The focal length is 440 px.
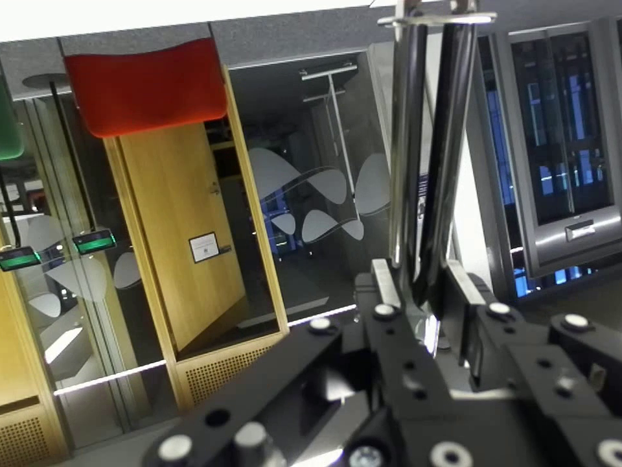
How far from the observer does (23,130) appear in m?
3.585

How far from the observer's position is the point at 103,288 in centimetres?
385.1

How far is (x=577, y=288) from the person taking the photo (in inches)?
187.11

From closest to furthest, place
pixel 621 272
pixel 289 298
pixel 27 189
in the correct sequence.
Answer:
1. pixel 27 189
2. pixel 289 298
3. pixel 621 272

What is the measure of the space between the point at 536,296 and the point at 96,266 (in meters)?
4.422

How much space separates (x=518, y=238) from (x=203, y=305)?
11.222ft

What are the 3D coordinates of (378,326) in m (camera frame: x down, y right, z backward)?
(0.024, 0.018, -0.116)

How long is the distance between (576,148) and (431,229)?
552.3 cm

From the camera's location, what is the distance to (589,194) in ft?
16.005

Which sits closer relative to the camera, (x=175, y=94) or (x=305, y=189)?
(x=175, y=94)

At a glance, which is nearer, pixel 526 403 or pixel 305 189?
pixel 526 403

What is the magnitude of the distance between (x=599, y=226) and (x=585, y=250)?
12.94 inches

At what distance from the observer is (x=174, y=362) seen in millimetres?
3960

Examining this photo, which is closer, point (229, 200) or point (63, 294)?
point (63, 294)

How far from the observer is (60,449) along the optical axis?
3881mm

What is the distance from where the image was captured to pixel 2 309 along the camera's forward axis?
11.965ft

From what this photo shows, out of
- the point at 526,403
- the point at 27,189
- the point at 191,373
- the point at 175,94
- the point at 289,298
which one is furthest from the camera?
the point at 289,298

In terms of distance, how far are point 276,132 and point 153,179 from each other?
146.8 cm

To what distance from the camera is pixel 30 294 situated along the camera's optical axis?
3.793m

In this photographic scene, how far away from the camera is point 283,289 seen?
444.5cm

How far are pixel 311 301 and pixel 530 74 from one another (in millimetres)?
3291

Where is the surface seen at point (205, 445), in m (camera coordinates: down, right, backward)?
(0.038, -0.019, -0.081)

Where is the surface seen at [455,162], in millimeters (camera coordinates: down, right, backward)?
(-24, 49, -148)
